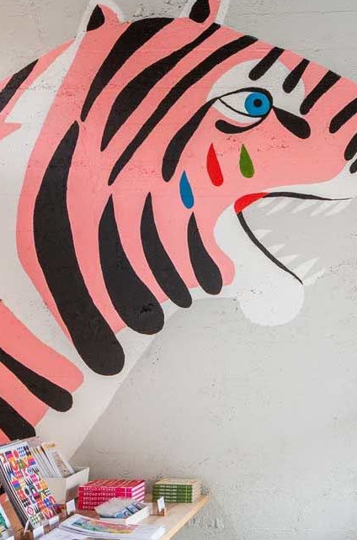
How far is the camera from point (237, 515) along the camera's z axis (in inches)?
170

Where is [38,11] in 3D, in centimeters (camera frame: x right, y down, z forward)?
(-69, -127, 456)

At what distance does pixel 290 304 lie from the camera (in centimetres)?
436

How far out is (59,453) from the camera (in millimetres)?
4110

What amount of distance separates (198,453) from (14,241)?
137 centimetres

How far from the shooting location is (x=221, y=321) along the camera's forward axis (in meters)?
4.40

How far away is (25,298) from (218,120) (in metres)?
1.27

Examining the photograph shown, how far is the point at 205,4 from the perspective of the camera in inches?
176

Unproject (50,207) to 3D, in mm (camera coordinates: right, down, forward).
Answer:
(-631, -308, 4517)

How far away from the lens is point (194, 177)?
4.44 metres

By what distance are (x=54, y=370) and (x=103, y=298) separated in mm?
428

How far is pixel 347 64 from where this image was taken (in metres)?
4.40

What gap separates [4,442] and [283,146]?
197cm

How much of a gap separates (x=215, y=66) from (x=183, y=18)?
10.8 inches

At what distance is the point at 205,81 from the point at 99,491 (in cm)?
200

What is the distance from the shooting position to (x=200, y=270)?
14.5ft

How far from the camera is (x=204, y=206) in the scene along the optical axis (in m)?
4.42

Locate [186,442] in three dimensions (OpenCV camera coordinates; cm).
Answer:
(4, 83, 438)
